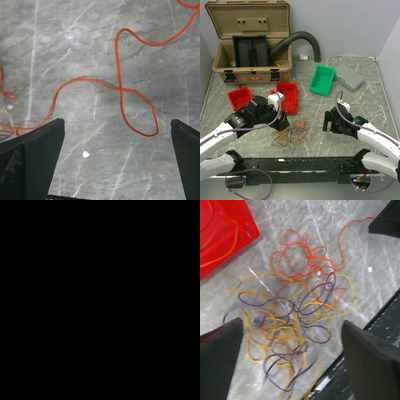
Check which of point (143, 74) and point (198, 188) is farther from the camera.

Point (143, 74).

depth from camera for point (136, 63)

163 millimeters.

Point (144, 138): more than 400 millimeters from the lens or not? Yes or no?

No.

